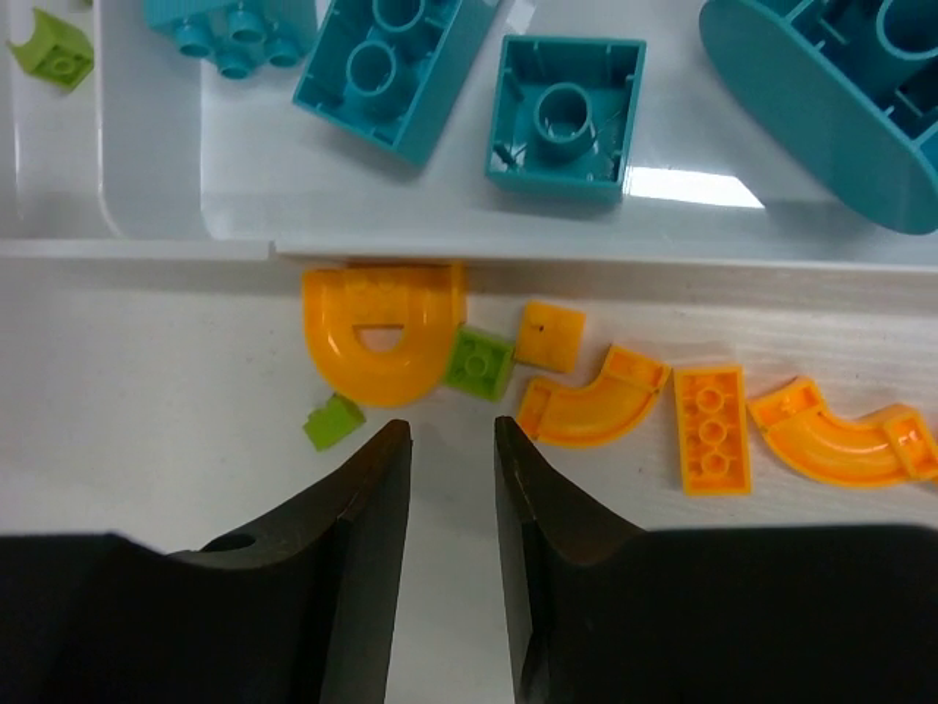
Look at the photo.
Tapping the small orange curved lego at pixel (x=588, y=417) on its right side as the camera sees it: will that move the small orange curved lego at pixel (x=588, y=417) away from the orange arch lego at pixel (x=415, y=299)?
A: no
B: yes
A
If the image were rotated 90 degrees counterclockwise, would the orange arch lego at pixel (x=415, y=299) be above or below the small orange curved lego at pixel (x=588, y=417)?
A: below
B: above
A
